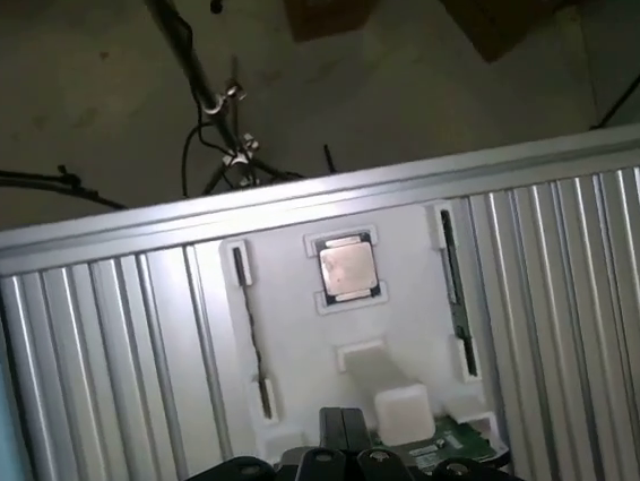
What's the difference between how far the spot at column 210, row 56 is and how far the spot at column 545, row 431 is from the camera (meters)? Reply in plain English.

How much farther the spot at column 210, row 56 is than the spot at column 545, row 431 from the camera: 0.830 metres.

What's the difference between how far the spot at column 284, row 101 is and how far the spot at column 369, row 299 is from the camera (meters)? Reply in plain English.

How much farther the spot at column 284, row 101 is than the spot at column 369, row 299 from the camera: 0.862 metres.

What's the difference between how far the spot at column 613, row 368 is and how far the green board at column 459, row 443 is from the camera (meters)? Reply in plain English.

How much farther the spot at column 613, row 368 is than the green board at column 459, row 443 from the camera: 0.072 metres.

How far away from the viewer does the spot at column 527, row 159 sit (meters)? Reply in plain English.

The spot at column 527, row 159 has a depth from the camera of 0.389 metres.

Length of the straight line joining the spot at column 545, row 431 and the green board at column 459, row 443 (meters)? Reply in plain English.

The Euclidean distance from the spot at column 545, row 431 to the green board at column 459, row 443 measures 0.118 metres.

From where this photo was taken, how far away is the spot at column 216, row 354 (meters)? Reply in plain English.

The picture puts the spot at column 216, row 354 at a depth of 0.360 metres.

